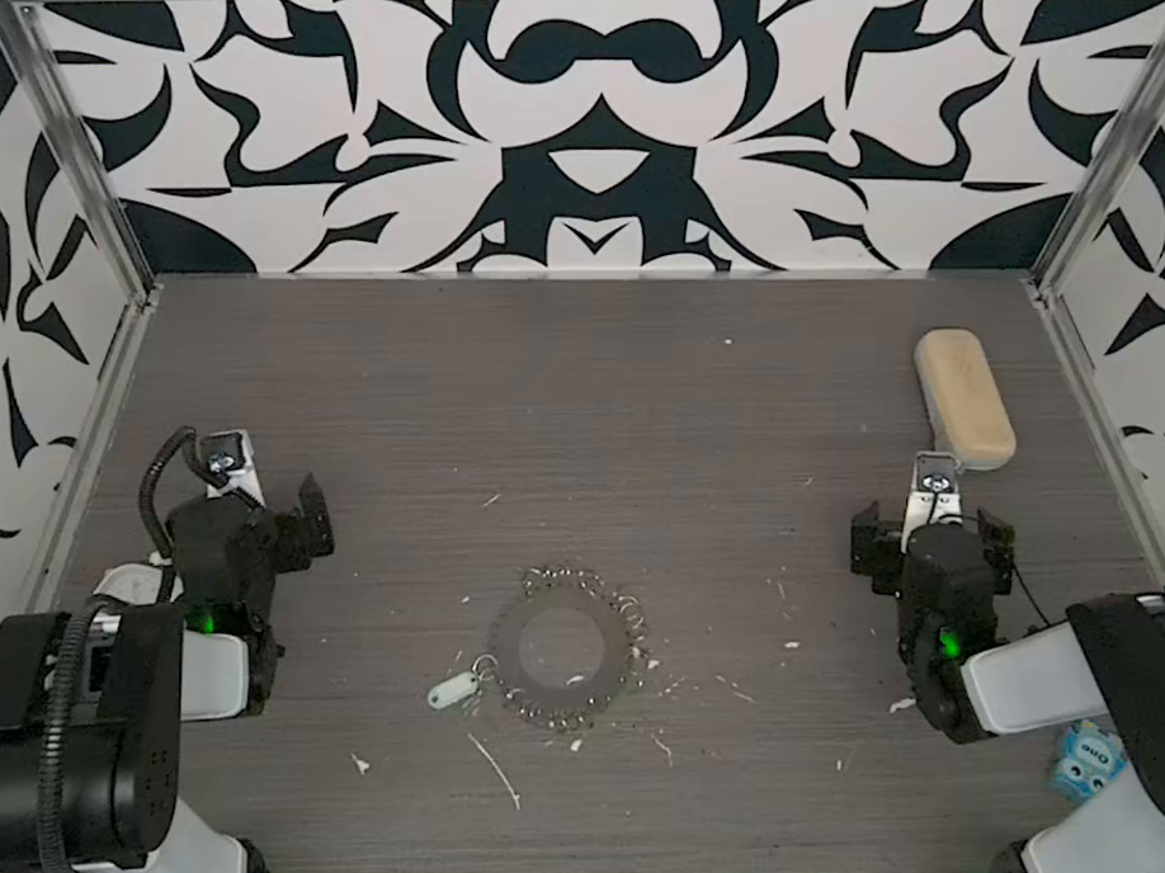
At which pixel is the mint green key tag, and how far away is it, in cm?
(446, 692), 89.2 cm
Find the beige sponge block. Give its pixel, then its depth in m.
(970, 418), 1.059 m
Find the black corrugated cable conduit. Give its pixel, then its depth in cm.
(52, 720), 43.1 cm
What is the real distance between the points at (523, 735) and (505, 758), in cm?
2.5
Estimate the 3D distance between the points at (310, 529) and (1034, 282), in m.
0.971
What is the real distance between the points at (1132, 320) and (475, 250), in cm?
79.2
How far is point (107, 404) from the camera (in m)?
1.167
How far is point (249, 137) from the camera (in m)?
1.112
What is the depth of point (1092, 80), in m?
1.051
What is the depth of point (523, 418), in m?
1.131
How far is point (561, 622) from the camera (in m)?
0.937
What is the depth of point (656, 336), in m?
1.223
